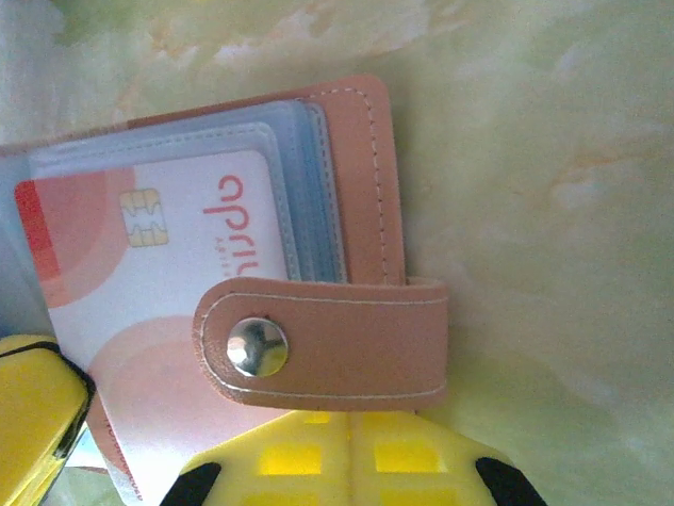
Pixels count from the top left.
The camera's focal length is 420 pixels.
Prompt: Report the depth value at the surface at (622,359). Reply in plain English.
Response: 6.5cm from the camera.

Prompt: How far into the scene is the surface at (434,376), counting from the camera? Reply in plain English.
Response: Approximately 7.2cm.

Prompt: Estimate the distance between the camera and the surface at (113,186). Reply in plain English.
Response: The camera is 8.0cm from the surface at (113,186).

